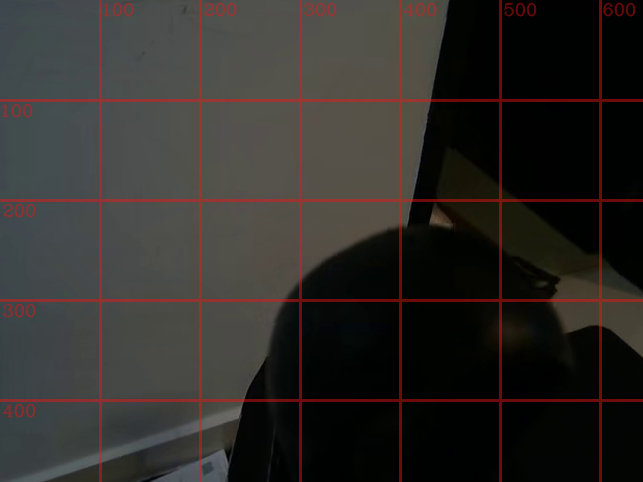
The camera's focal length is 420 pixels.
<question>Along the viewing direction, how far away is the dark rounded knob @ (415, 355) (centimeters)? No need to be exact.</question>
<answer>7</answer>
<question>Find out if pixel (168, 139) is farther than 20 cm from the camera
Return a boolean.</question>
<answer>True</answer>
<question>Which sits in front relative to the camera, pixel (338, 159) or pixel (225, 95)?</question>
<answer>pixel (225, 95)</answer>
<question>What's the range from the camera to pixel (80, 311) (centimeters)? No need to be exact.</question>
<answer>49</answer>
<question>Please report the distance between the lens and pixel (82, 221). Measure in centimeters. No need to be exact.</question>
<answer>43</answer>
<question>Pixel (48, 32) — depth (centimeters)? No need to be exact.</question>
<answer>34</answer>
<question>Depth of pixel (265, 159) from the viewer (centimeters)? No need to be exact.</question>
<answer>47</answer>
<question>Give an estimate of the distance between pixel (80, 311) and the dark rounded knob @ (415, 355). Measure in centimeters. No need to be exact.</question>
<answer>52</answer>
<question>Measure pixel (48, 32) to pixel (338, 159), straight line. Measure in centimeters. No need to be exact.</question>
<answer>30</answer>
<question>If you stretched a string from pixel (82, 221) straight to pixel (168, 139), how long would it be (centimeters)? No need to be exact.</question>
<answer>13</answer>
